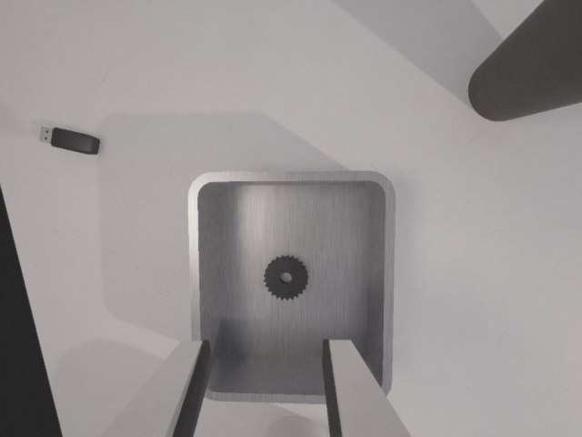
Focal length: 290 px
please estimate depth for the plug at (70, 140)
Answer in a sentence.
The camera is 22.6cm from the plug at (70, 140).
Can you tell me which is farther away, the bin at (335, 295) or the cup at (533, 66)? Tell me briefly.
The bin, by depth.
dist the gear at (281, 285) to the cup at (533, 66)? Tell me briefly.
Just about 20.1cm.
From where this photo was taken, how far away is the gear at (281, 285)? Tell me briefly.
22.5cm, roughly.
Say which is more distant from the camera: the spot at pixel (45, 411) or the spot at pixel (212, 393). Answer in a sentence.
The spot at pixel (45, 411) is the farther one.
